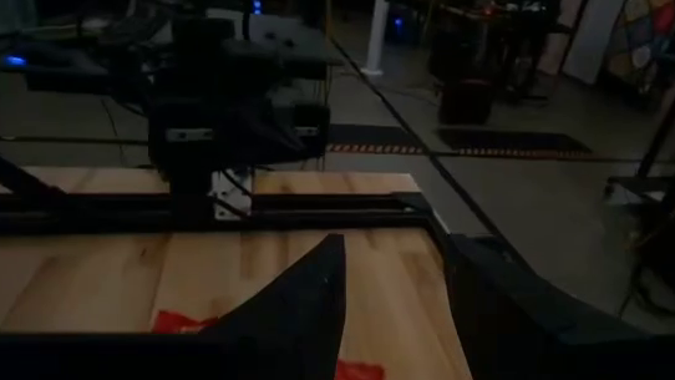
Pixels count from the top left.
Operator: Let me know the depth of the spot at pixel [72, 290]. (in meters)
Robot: From where the picture was taken, the spot at pixel [72, 290] is about 0.477 m away.
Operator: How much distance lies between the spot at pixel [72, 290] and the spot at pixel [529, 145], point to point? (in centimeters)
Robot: The real-world distance between the spot at pixel [72, 290] and the spot at pixel [529, 145] is approximately 363.9 cm.
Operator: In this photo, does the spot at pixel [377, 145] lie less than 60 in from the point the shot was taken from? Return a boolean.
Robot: False
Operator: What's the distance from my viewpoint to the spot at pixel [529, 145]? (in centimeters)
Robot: The camera is separated from the spot at pixel [529, 145] by 347.2 cm.
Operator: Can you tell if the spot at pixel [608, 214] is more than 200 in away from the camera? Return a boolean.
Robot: False
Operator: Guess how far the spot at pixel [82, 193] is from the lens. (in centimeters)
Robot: The camera is separated from the spot at pixel [82, 193] by 58.9 cm.
